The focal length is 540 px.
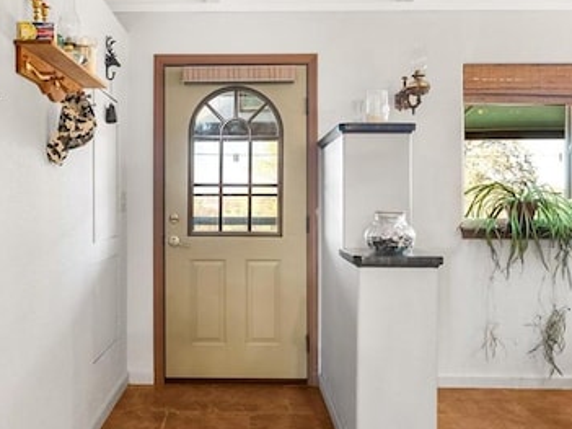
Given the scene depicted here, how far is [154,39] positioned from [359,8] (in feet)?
4.33

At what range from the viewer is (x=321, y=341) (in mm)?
3418

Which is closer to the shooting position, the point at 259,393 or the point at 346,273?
the point at 346,273

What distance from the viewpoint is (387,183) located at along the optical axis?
2.69m

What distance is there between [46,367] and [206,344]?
1.54 meters

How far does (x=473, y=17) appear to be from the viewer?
3.51 meters

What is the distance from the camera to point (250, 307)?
3.47 metres

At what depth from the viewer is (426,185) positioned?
3.51 meters

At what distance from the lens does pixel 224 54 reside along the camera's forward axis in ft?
11.1

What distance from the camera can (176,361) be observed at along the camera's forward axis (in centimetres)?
344

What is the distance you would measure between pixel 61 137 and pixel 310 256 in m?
1.87

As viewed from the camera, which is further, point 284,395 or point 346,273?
point 284,395

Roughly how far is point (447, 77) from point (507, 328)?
163 cm

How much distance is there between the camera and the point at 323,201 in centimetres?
337

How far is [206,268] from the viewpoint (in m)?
3.44

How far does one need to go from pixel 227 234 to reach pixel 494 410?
184 cm

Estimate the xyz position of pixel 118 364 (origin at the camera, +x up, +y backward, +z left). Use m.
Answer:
(-0.90, -3.15, 1.01)

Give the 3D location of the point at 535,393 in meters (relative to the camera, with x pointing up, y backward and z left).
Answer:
(-1.09, -3.48, -1.50)

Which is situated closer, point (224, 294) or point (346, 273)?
point (346, 273)

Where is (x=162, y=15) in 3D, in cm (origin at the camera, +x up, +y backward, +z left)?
(127, -336, 80)

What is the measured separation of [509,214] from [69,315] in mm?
2634
